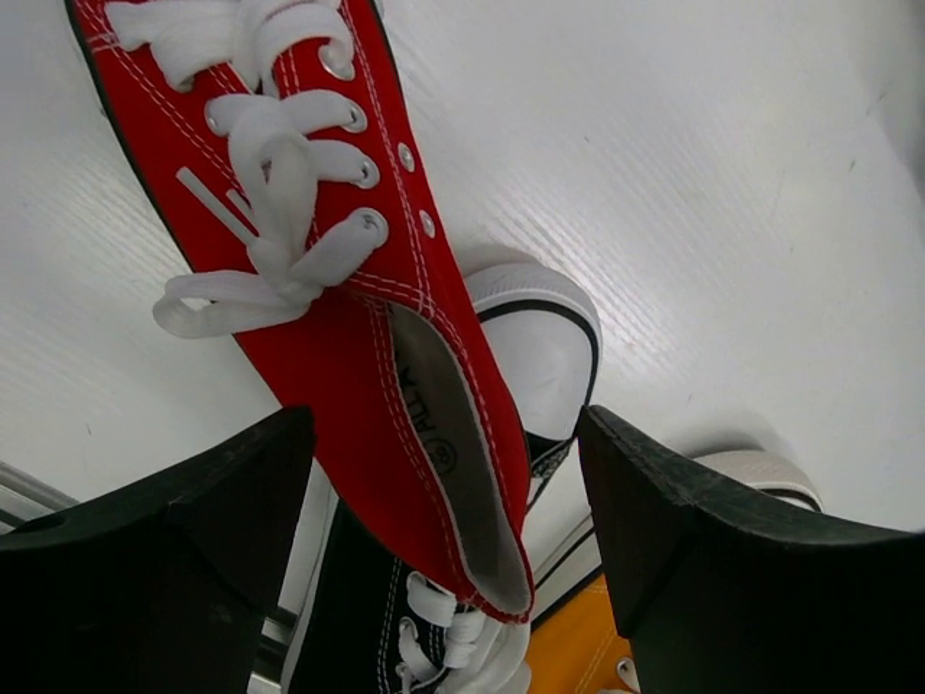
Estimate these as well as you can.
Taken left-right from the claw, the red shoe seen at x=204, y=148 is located 6.3 cm to the left.
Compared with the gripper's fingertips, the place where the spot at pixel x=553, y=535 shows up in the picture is lower.
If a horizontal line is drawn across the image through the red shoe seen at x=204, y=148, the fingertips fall below it.
